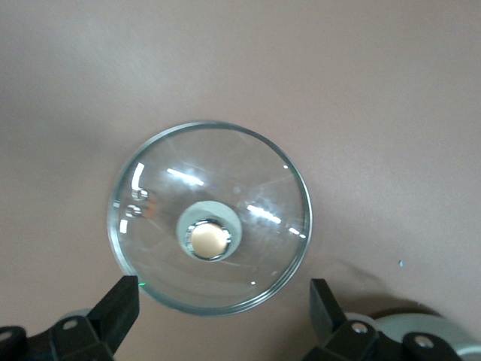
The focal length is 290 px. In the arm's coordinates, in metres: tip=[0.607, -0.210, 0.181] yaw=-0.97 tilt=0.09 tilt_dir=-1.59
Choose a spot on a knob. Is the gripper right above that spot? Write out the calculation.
Knob: pixel (209, 238)
Spot straight below the gripper: (223, 227)
Offset right in the image ≈ -0.014 m
Offset up in the image ≈ -0.010 m
Image right, in the arm's axes = (cos(yaw), sin(yaw)) = (cos(-0.97), sin(-0.97)) = (0.565, -0.825)
Image up, in the arm's axes = (-sin(yaw), cos(yaw)) = (0.825, 0.565)
Move = offset right · image right + offset up · image up = -0.014 · (0.565, -0.825) + (-0.010) · (0.825, 0.565) = (-0.016, 0.006) m
Target = tip + move = (0.607, -0.210) + (-0.016, 0.006) = (0.591, -0.204) m
Length of the move = √((-0.016)² + 0.006²) = 0.017 m
Lined up (within 0.02 m)? 0.017 < 0.02, so yes
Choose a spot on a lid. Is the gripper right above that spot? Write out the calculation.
Lid: pixel (248, 189)
Spot straight below the gripper: (223, 227)
Offset right in the image ≈ 0.031 m
Offset up in the image ≈ 0.028 m
Image right, in the arm's axes = (cos(yaw), sin(yaw)) = (cos(-0.97), sin(-0.97)) = (0.565, -0.825)
Image up, in the arm's axes = (-sin(yaw), cos(yaw)) = (0.825, 0.565)
Move = offset right · image right + offset up · image up = 0.031 · (0.565, -0.825) + 0.028 · (0.825, 0.565) = (0.041, -0.010) m
Target = tip + move = (0.607, -0.210) + (0.041, -0.010) = (0.648, -0.220) m
Length of the move = √(0.041² + (-0.010)²) = 0.042 m
Lined up (within 0.02 m)? 0.042 ≥ 0.02, so no
